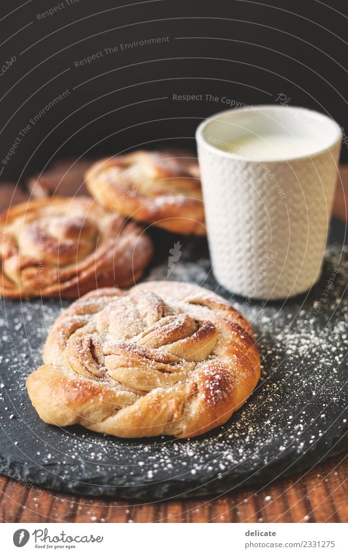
> What length does the white rim of cup @ (x=268, y=109) have? In cm, please. No need to be exact.
Somewhere around 8 cm.
> For my lab report, what is the width of the white ceramic cup @ (x=268, y=199)? In cm, please. No need to be exact.
Approximately 7 cm.
> Please, the length of the baked pastry swirl @ (x=146, y=362)? In cm, please. No need to be exact.
Around 11 cm, longest side.
> Please, the length of the white ceramic cup @ (x=268, y=199)? In cm, please. No need to be exact.
10 cm end to end.
> From the camera's point of view, which is nearer: the baked pastry swirl @ (x=146, y=362) or the white rim of cup @ (x=268, y=109)?
The baked pastry swirl is closest.
